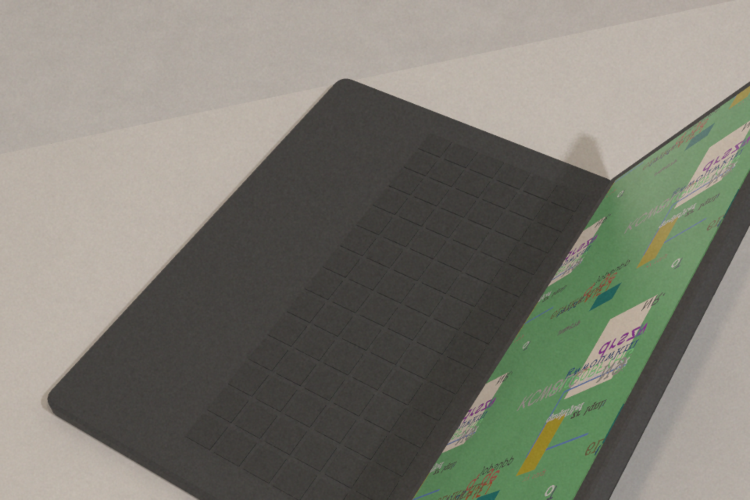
- The laptop at column 419, row 313 is how far from the camera? (in cm) Round it. Just the number.
= 62
- Find out if the spot at column 459, row 332 is farther than 110 cm from the camera
Write 1 for yes and 0 for no.
= 0
- how far away is the spot at column 162, row 411 from the camera in this shot
(in cm) Round it. Just the number.
= 58
- What's the length of the vector from the laptop at column 419, row 313 to the spot at column 628, row 158? (in cm) Round it. Just the number.
= 19
- From this vantage point, how far off is the spot at column 130, row 422? (in cm) Round it. Just the number.
= 58
